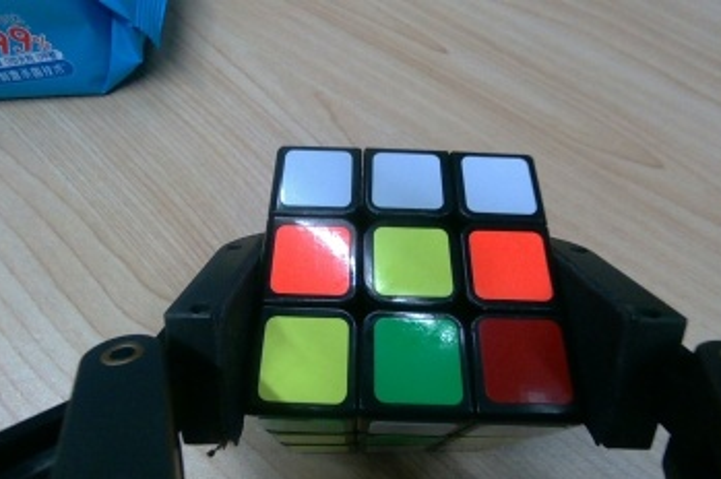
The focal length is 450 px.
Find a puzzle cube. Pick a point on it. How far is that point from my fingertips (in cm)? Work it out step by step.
Where the fingertips would meet: at (390, 273), depth ≈ 11.2 cm
Puzzle cube: at (410, 279), depth ≈ 8.5 cm
Ahead = object depth - fingertip depth = 8.5 - 11.2 = -2.7 cm
Right of the fingertips ≈ 0.2 cm
Down from the fingertips ≈ 0.0 cm
Straight-line distance = √(ahead² + right² + down²) = √((-2.7)² + 0.2² + 0.0²) = 2.7 cm
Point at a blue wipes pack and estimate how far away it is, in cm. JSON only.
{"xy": [23, 50], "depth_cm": 16.1}
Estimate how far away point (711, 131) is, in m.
0.177
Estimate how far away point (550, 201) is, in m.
0.160
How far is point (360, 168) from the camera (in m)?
0.098
